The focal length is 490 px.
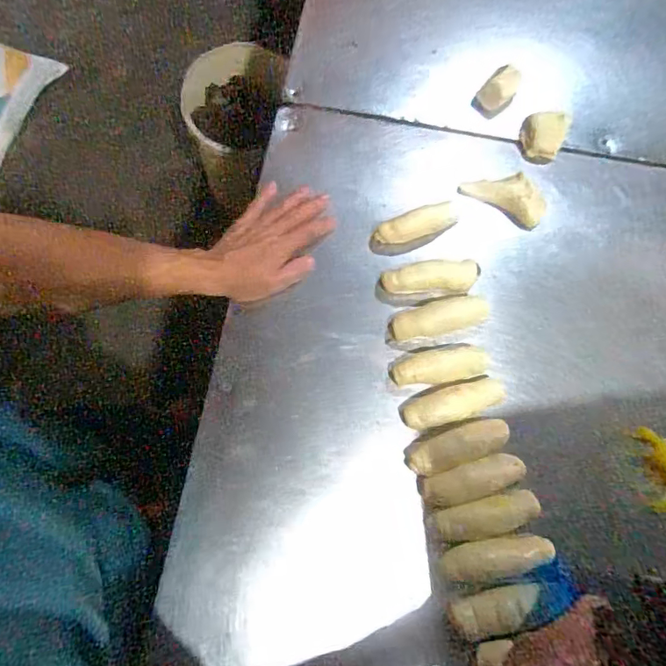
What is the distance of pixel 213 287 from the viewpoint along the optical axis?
51.4cm

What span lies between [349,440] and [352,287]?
0.169 meters

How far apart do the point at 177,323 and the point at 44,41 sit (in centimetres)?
197.6

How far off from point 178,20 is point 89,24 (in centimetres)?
34.2

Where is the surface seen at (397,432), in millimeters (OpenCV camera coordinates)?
(66, 104, 522)

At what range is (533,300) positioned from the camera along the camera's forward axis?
0.582 metres

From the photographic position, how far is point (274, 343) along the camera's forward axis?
1.760 ft

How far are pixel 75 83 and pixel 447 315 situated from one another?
1654 mm

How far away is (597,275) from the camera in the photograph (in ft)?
1.956

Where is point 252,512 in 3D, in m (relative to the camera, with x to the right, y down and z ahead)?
(-0.084, 0.185, 0.499)

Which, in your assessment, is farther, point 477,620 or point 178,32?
point 178,32

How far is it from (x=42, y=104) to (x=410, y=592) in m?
1.788

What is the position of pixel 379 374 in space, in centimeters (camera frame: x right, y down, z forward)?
(4.8, 4.5, 53.8)

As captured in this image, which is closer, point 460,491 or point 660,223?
point 460,491

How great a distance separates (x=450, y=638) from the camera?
0.473 m

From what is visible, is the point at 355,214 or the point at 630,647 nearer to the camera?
the point at 630,647

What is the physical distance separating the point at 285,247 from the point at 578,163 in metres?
0.386

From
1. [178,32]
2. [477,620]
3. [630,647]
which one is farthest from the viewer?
[178,32]

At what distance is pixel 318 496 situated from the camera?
19.90 inches

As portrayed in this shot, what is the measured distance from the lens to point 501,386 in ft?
1.764

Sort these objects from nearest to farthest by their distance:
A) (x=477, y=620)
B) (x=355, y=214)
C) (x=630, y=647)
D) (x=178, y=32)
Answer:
(x=630, y=647) < (x=477, y=620) < (x=355, y=214) < (x=178, y=32)

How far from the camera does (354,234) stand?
0.571 m

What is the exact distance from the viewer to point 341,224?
1.875ft
